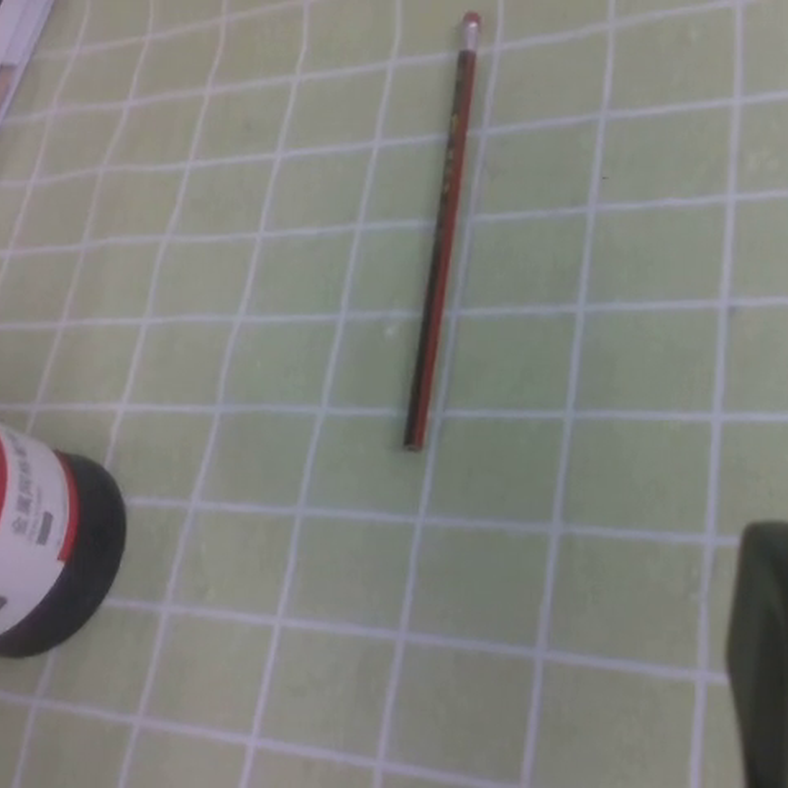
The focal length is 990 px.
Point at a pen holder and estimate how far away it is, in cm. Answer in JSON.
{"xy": [10, 526], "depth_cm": 34.1}
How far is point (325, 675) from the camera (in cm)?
33.2
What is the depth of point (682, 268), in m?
0.34
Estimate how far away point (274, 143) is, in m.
0.43
